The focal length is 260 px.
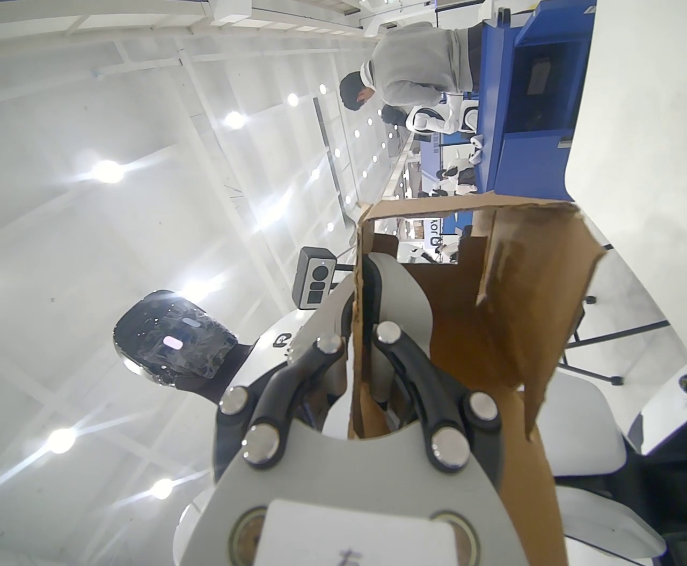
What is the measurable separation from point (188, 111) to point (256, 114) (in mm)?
1203

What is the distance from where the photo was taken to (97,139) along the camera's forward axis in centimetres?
270.2

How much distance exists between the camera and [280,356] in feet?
1.336

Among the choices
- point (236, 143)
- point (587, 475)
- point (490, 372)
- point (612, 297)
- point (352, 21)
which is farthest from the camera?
point (352, 21)

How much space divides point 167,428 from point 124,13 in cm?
517.6

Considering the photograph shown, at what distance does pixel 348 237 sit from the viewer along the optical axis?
6.982 m

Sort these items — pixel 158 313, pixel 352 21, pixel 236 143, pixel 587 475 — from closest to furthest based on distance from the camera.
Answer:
pixel 587 475 → pixel 158 313 → pixel 236 143 → pixel 352 21

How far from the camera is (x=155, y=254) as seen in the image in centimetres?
326.9

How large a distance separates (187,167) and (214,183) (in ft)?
1.356

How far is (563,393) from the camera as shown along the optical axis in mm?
409

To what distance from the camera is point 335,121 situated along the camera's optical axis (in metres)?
6.186

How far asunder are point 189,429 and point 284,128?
214.99 inches

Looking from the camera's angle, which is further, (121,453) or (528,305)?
(121,453)

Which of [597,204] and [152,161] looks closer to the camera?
[597,204]

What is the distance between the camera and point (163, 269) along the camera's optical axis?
132.18 inches

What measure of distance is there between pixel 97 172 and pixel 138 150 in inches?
21.93

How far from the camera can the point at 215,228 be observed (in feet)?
12.859

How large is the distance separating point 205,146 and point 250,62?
183.4 cm

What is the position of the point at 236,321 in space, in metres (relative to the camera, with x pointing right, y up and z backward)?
(-1.938, -0.874, -4.246)

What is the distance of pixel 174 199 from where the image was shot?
3.424 metres

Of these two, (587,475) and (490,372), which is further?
(587,475)

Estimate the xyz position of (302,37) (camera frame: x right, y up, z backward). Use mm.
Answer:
(-1057, 4871, -5147)

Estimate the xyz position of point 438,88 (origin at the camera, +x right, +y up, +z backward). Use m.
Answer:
(0.469, 0.990, -1.375)
